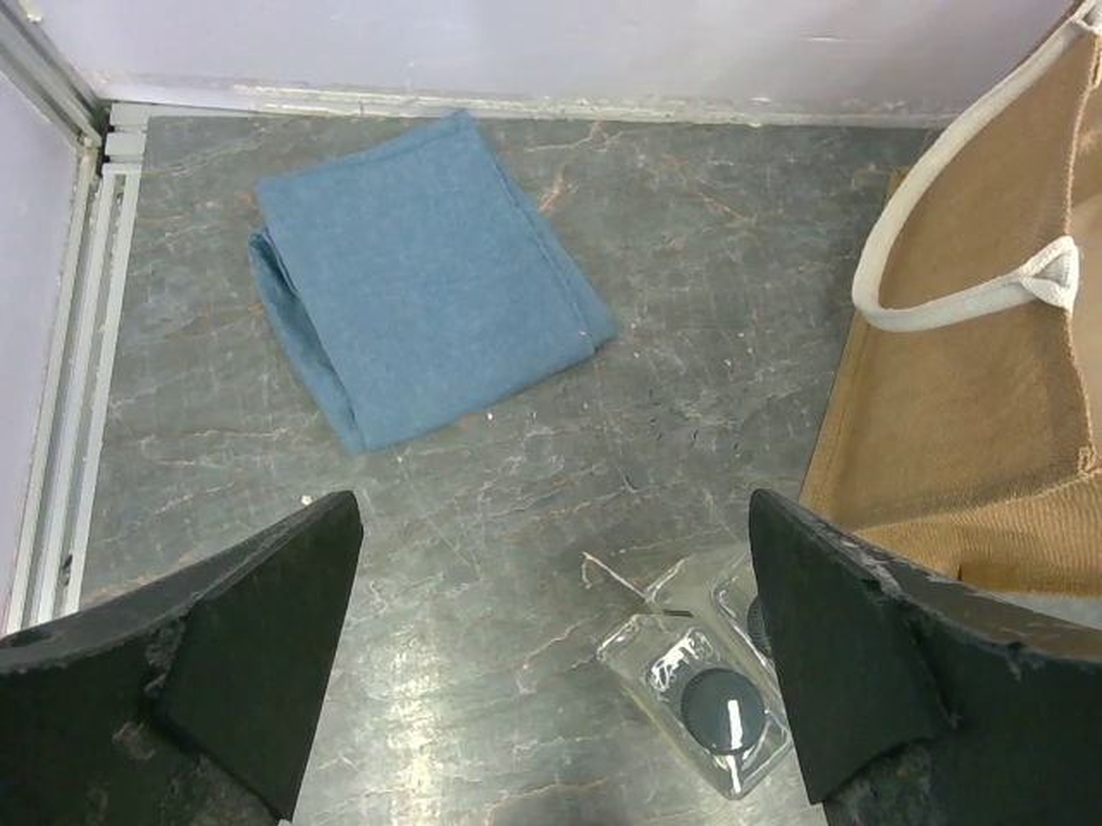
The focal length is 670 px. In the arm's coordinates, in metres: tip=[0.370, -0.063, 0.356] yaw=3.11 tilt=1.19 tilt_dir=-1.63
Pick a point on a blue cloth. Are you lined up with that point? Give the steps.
Blue cloth: pixel (422, 293)
Going straight down, the gripper lands at: (527, 585)
Offset right in the picture ≈ -0.079 m
Offset up in the picture ≈ 0.209 m
Picture right, in the arm's axes = (cos(yaw), sin(yaw)) = (cos(3.11), sin(3.11)) = (-1.000, 0.032)
Picture up, in the arm's axes = (-sin(yaw), cos(yaw)) = (-0.032, -1.000)
Move = offset right × picture right + offset up × picture up = -0.079 × (-1.000, 0.032) + 0.209 × (-0.032, -1.000) = (0.072, -0.212) m
New position = tip + move = (0.370, -0.063) + (0.072, -0.212) = (0.442, -0.275) m
Length of the move = √(0.072² + (-0.212)²) = 0.224 m
Lined up (within 0.02 m)? 0.224 ≥ 0.02, so no
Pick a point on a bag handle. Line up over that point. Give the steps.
Bag handle: pixel (1046, 276)
Going straight down, the gripper lands at: (527, 585)
Offset right in the picture ≈ 0.224 m
Offset up in the picture ≈ 0.115 m
Picture right, in the arm's axes = (cos(yaw), sin(yaw)) = (cos(3.11), sin(3.11)) = (-1.000, 0.032)
Picture up, in the arm's axes = (-sin(yaw), cos(yaw)) = (-0.032, -1.000)
Move = offset right × picture right + offset up × picture up = 0.224 × (-1.000, 0.032) + 0.115 × (-0.032, -1.000) = (-0.228, -0.108) m
New position = tip + move = (0.370, -0.063) + (-0.228, -0.108) = (0.142, -0.171) m
Length of the move = √((-0.228)² + (-0.108)²) = 0.252 m
Lined up to begin with (within 0.02 m)? 0.252 ≥ 0.02, so no
